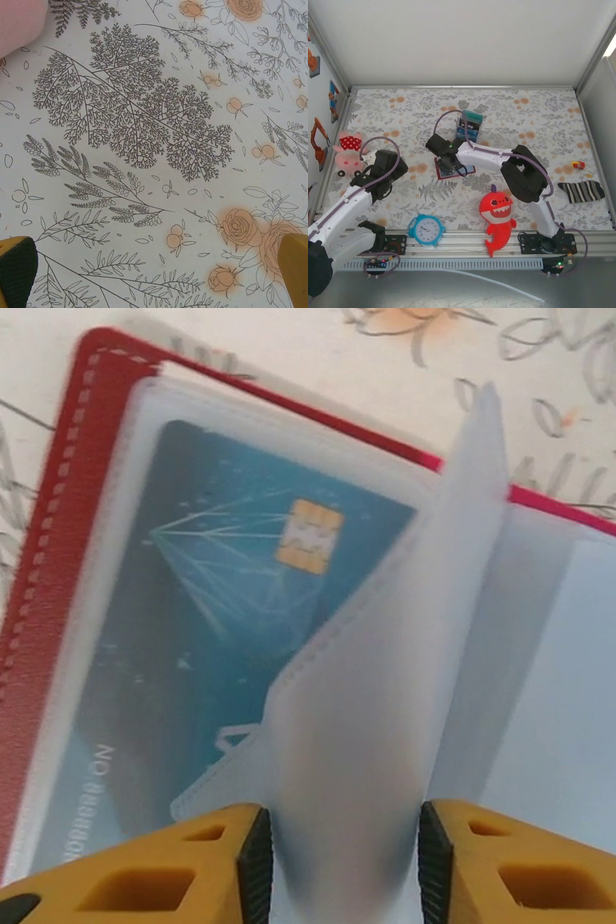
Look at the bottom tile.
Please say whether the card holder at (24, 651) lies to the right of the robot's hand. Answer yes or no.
no
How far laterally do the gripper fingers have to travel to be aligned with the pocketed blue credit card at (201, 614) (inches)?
left by 1.0 in
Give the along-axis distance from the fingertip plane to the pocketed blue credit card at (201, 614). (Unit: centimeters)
2.6 cm
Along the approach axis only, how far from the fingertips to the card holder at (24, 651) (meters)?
0.021 m
